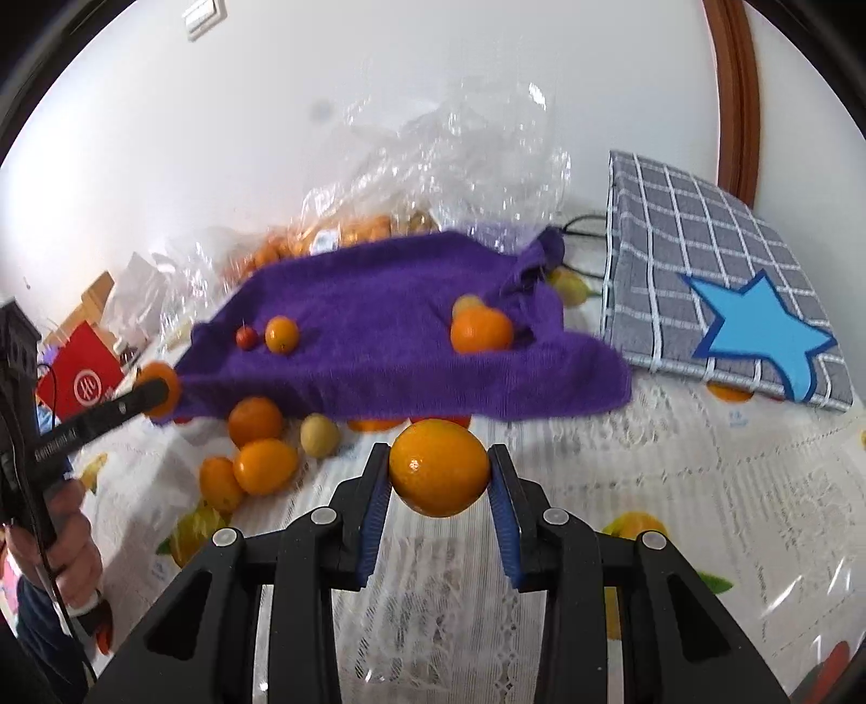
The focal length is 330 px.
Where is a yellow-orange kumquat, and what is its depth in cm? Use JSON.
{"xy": [438, 468], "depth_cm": 9.9}
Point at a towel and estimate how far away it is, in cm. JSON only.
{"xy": [390, 324], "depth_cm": 26.8}
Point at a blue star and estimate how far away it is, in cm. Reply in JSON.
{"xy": [720, 303], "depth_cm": 19.2}
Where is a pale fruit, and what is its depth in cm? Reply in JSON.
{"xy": [319, 435], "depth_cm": 18.3}
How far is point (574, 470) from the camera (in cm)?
15.5
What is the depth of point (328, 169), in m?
0.43
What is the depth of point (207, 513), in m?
0.17
